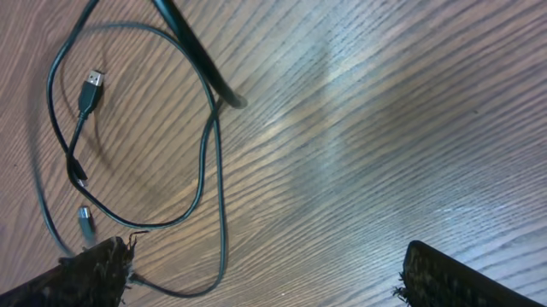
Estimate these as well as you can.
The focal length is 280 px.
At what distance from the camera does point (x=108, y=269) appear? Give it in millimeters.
The depth is 81 mm.
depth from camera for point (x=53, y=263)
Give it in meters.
Looks like 0.389 m.
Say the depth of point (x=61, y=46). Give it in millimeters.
Estimated at 274 mm.
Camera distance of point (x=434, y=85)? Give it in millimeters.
I'd estimate 183 mm.
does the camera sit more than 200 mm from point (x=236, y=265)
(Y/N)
Y.
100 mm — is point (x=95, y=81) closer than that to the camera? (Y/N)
N.
